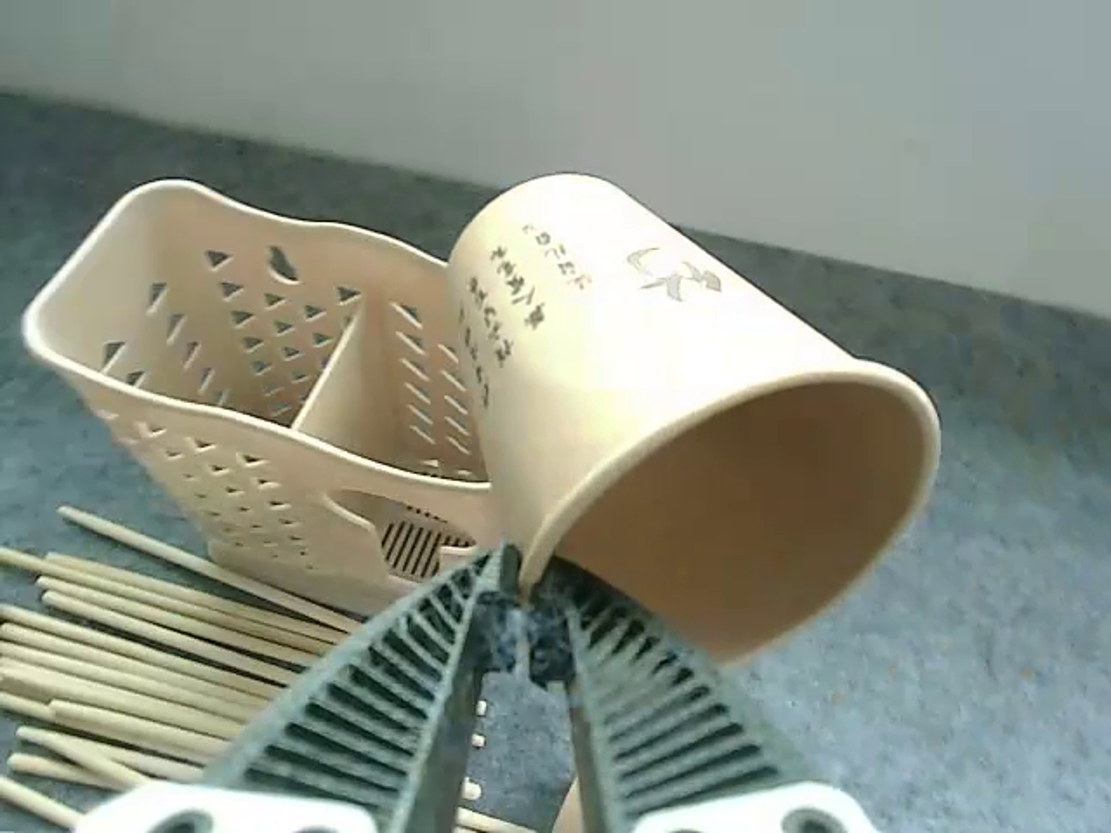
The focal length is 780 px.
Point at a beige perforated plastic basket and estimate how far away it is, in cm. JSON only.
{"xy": [264, 354], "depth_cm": 31.7}
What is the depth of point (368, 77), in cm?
43.8
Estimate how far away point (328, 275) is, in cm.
26.4
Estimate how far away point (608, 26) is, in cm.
38.9
